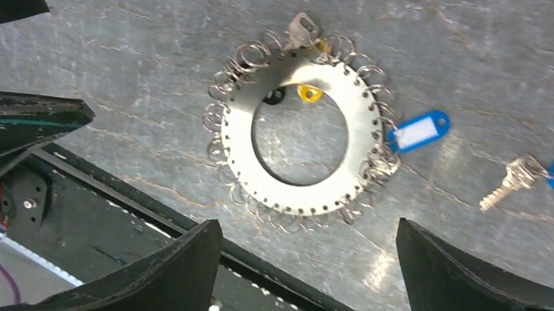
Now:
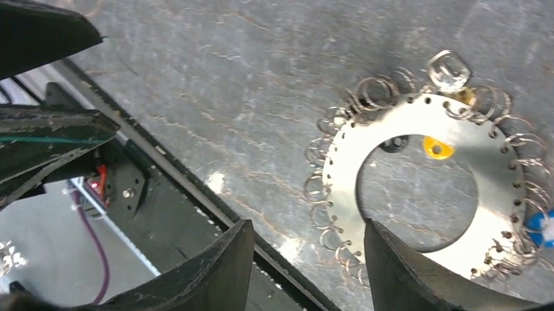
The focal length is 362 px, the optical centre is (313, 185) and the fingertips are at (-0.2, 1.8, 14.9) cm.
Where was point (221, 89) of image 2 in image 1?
[114, 79]
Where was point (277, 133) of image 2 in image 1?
[175, 110]
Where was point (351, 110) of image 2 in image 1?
[235, 73]
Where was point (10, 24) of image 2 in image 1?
out of view
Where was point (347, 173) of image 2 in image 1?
[242, 131]
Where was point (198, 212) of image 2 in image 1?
[111, 205]
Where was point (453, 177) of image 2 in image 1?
[326, 115]
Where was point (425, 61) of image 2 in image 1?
[286, 24]
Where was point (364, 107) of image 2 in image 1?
[245, 69]
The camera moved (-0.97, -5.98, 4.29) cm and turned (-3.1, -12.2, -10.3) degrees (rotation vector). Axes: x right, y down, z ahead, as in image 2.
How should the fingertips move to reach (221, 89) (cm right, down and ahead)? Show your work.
In image 1: (114, 79)
Lens distortion: small
Without the rotation = (114, 79) rotated by (3.1, 12.2, 10.3) degrees = (224, 42)
Shift in y = 42 - 89 = -47 px
Pixels from centre = 42 - 185 = -143 px
Depth = (focal length × move down - pixels from centre × move ahead) / shift = (362 × (-5.98) - (-143) × 4.29) / (-47) = (-2164.76 - (-613.47)) / (-47) = -1551.29 / (-47) = 33.0 cm
Right of the camera = (x - centre x) × depth / focal length = (221 - 313) × 33.0 / 362 = -8.4 cm
Down from the camera = (y - centre y) × depth / focal length = (89 - 185) × 33.0 / 362 = -8.8 cm
From the fingertips = (right, down, depth) - fingertips = (-8.4, -8.8, 33.0) - (-0.2, 1.8, 14.9) = (-8.2, -10.6, 18.1) cm
Is that point where the fingertips would close? no
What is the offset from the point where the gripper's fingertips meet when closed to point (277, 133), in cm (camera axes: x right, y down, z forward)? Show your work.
In image 1: (175, 110)
Lens distortion: small
Without the rotation = (175, 110) rotated by (3.1, 12.2, 10.3) degrees = (273, 78)
Shift in y = 78 - 133 = -55 px
Pixels from centre = 78 - 185 = -107 px
Depth = (focal length × move down - pixels from centre × move ahead) / shift = (362 × (-5.98) - (-107) × 4.29) / (-55) = (-2164.76 - (-459.03)) / (-55) = -1705.73 / (-55) = 31.0 cm
Right of the camera = (x - centre x) × depth / focal length = (277 - 313) × 31.0 / 362 = -3.1 cm
Down from the camera = (y - centre y) × depth / focal length = (133 - 185) × 31.0 / 362 = -4.5 cm
From the fingertips = (right, down, depth) - fingertips = (-3.1, -4.5, 31.0) - (-0.2, 1.8, 14.9) = (-2.9, -6.3, 16.1) cm
Is that point where the fingertips would close? no
